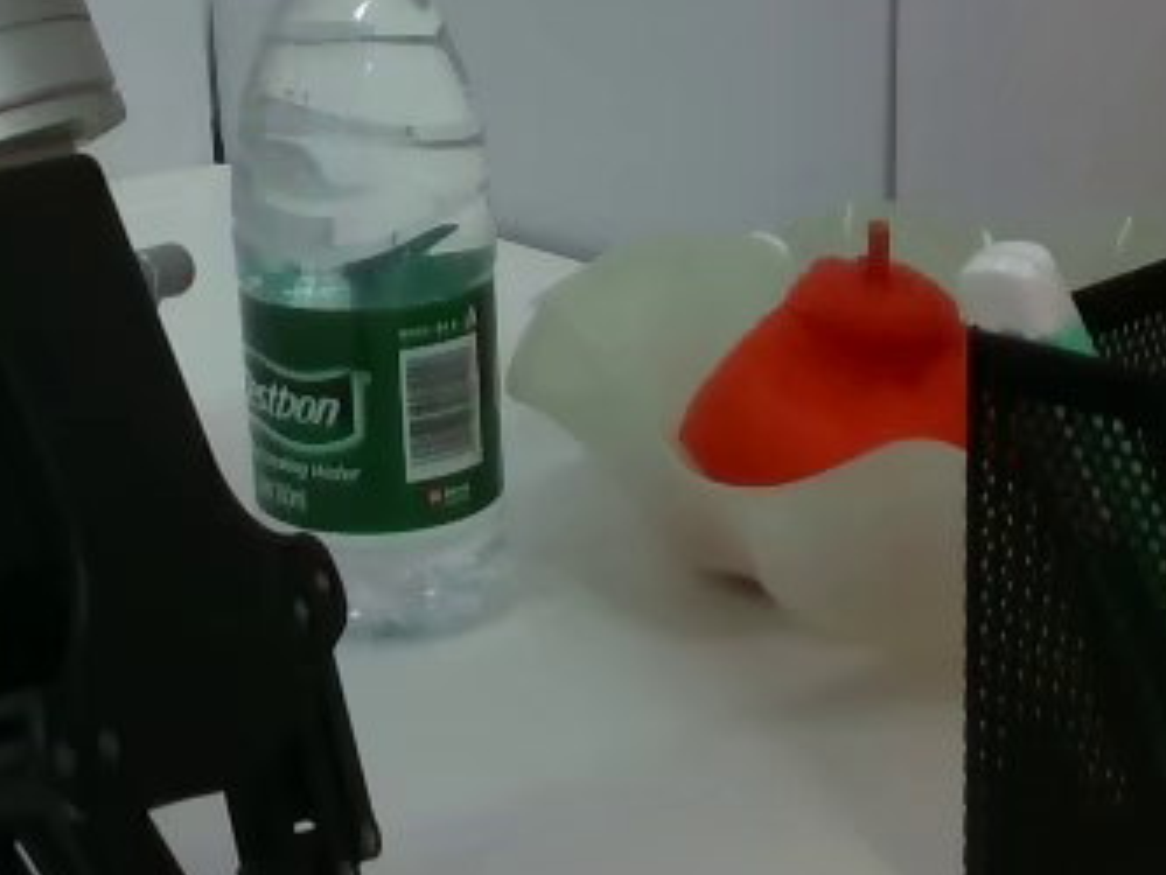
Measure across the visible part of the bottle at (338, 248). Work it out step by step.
Physical size ≈ 5.7 cm
Endpoints: (240, 257), (495, 236)
Size in pixels = √((495 - 240)² + (257 - 236)²) = 256 px
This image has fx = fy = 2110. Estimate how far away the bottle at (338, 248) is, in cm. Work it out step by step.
Depth = focal length × physical size / size in pixels = 2110 × 5.7 / 256 = 47.0 cm
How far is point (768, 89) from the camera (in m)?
0.707
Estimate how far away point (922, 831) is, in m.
0.399
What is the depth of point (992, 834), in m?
0.351
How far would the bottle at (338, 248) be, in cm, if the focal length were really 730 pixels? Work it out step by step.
Depth = focal length × physical size / size in pixels = 730 × 5.7 / 256 = 16.3 cm
